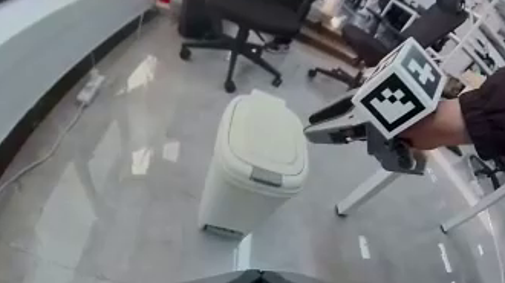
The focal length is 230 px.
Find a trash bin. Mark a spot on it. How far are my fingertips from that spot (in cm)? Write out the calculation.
Where the fingertips would meet: pixel (272, 266), depth ≈ 11.0 cm
Trash bin: pixel (259, 165), depth ≈ 46.3 cm
Ahead = object depth − fingertip depth = 46.3 − 11.0 = 35.3 cm
Right of the fingertips ≈ -0.2 cm
Down from the fingertips ≈ -4.2 cm
Total distance = √(ahead² + right² + down²) = √(35.3² + (-0.2)² + (-4.2)²) = 35.5 cm
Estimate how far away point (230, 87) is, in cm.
122.9
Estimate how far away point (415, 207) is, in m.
1.27
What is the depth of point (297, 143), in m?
0.55
